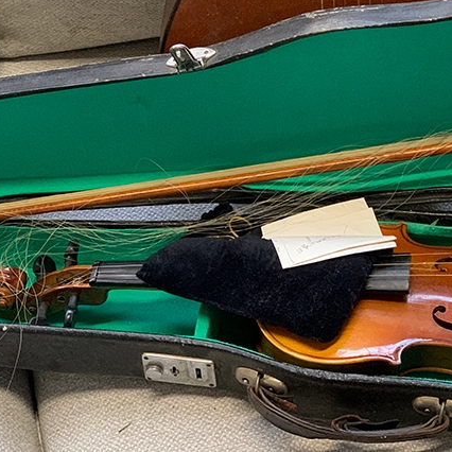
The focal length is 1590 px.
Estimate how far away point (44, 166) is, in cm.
140.9
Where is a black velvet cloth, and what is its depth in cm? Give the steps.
Location: (261, 281)
Endpoints: (144, 262), (354, 300)
Size in the image = sqrt((354 - 144)^2 + (300 - 262)^2) = 213 px
Actual size: about 17.6 cm
Distance from the camera = focal length * actual size / size in the image = 1590 * 17.6 / 213 = 131.4 cm
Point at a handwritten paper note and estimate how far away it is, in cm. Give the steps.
Location: (327, 233)
Endpoints: (264, 238), (395, 237)
Size in the image = sqrt((395 - 264)^2 + (238 - 237)^2) = 131 px
Actual size: about 11.1 cm
Distance from the camera = focal length * actual size / size in the image = 1590 * 11.1 / 131 = 134.7 cm
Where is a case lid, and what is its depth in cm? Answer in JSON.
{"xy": [289, 106], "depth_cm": 138.3}
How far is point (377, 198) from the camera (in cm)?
139.7
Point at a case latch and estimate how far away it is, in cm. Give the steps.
Location: (179, 369)
Endpoints: (142, 364), (215, 376)
Size in the image = sqrt((215 - 142)^2 + (376 - 364)^2) = 74 px
Actual size: about 6.1 cm
Distance from the camera = focal length * actual size / size in the image = 1590 * 6.1 / 74 = 131.1 cm
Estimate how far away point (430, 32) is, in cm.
133.7
